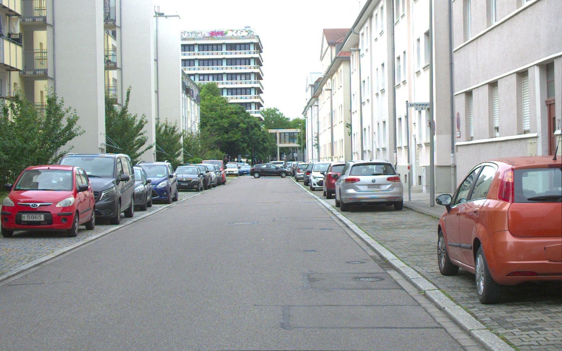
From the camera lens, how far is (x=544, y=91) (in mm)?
22517

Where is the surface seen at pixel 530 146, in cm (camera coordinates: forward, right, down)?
(2388, 599, -60)

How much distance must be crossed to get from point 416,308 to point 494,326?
147cm

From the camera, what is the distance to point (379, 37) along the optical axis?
197ft

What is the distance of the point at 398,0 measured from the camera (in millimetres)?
51203

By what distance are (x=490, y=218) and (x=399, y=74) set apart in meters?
41.7

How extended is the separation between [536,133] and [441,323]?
1551cm

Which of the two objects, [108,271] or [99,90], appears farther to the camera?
[99,90]

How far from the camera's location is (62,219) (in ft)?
69.3

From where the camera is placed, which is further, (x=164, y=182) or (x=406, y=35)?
(x=406, y=35)

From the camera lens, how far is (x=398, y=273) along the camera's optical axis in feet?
44.9

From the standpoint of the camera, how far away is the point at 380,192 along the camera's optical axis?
28.0m

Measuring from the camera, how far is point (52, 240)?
2059 cm

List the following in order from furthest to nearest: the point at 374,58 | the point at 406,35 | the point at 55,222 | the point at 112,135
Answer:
the point at 374,58 > the point at 112,135 > the point at 406,35 > the point at 55,222

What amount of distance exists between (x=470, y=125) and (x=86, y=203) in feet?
46.5

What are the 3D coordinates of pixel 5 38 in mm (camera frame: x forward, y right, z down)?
(46148, -12606, -6095)

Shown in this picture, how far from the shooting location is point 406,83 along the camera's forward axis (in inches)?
1990

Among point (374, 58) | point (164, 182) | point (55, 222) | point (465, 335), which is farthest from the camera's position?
point (374, 58)

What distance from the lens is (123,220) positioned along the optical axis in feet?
85.4

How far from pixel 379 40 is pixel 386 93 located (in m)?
4.82

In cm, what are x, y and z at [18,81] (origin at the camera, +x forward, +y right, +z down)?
(5029, -1307, -449)

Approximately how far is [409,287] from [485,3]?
1841 cm

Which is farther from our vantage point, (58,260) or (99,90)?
(99,90)
